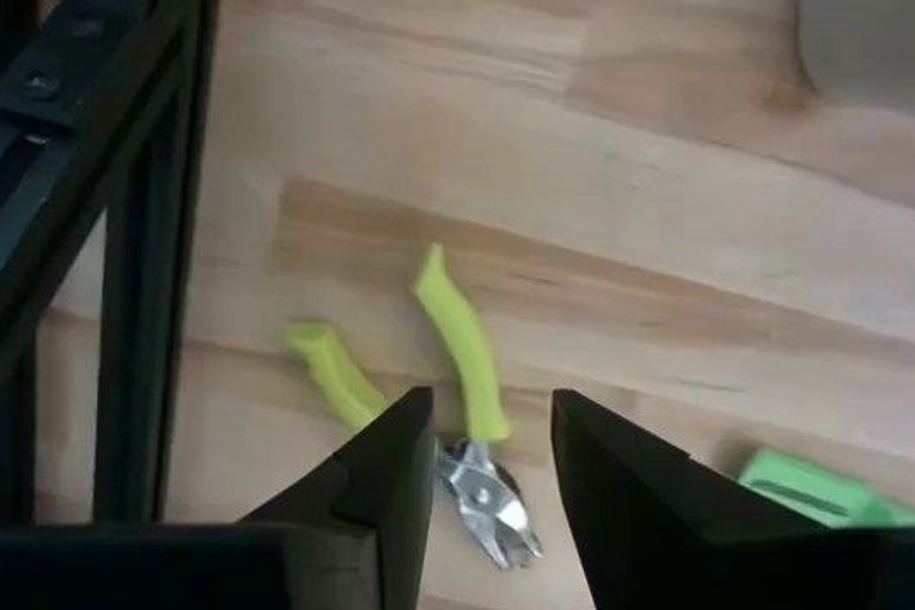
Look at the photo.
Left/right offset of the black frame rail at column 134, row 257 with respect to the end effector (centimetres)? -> 11.5 to the left
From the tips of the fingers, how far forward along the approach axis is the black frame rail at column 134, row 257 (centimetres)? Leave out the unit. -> 8.3
